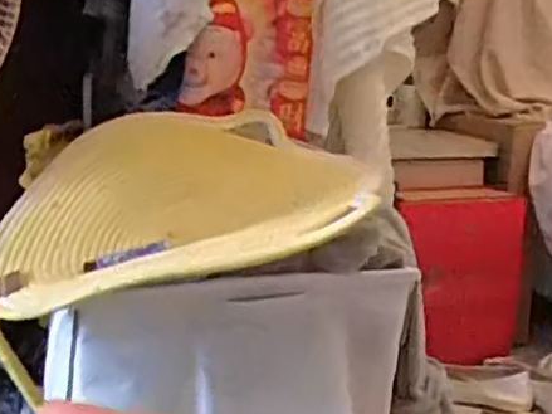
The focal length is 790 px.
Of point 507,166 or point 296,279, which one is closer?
point 296,279

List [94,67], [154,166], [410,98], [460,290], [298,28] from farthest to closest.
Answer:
1. [410,98]
2. [460,290]
3. [94,67]
4. [298,28]
5. [154,166]

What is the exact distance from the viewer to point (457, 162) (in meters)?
1.589

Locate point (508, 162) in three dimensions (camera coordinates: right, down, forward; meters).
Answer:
(0.481, -0.091, 1.633)

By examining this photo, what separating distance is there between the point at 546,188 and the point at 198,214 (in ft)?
2.808

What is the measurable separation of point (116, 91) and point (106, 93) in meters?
0.031

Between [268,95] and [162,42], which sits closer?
[162,42]

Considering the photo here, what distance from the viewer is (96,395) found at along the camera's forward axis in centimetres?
73.8

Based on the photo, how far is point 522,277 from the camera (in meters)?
1.545

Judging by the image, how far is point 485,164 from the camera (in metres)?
1.608

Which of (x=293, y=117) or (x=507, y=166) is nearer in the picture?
(x=293, y=117)

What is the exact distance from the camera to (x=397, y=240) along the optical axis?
2.804ft

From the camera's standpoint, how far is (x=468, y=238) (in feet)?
4.927

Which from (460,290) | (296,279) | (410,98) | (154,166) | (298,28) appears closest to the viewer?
(296,279)

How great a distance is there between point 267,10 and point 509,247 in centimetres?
79.5

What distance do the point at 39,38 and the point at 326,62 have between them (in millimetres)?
539

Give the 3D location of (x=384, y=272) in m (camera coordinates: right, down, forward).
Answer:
(0.107, 0.065, 0.781)

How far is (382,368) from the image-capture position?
0.827 metres

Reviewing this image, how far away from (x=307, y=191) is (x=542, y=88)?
930mm

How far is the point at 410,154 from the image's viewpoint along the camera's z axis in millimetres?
1549

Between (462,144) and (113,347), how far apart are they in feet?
3.331

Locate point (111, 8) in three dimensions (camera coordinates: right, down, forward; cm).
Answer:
(-24.9, -30.0, 117.3)

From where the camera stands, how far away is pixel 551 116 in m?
1.632
